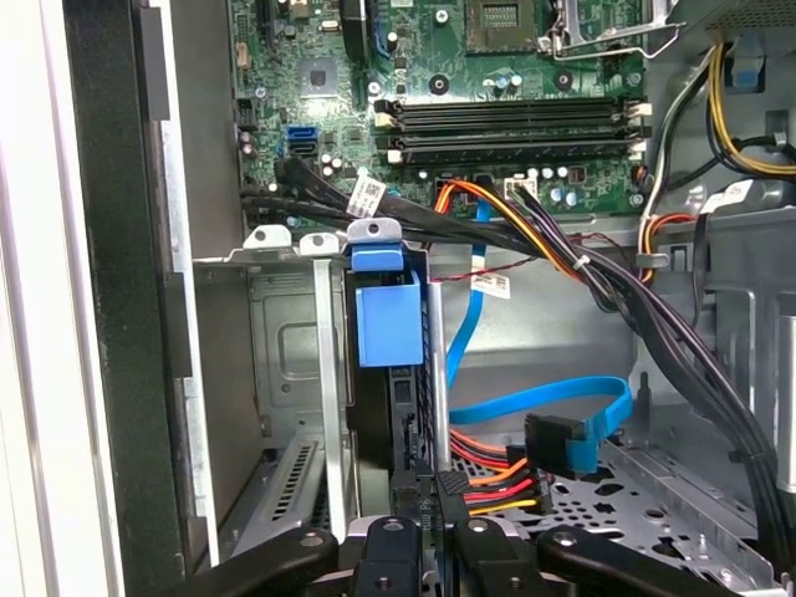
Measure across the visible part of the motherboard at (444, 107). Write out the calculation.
Real span ≈ 23.7 cm
Edge pixels: (235, 107), (647, 107)
Span in pixels = 647 - 235 = 412 px
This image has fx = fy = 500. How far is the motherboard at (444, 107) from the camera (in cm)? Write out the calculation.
Depth = focal length · real span / span in pixels = 500 · 23.7 / 412 = 28.8 cm
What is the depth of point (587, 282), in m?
0.248
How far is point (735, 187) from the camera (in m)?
0.230
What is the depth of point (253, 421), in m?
0.288
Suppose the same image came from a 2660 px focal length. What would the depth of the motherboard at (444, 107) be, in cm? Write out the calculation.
Depth = focal length · real span / span in pixels = 2660 · 23.7 / 412 = 153.0 cm
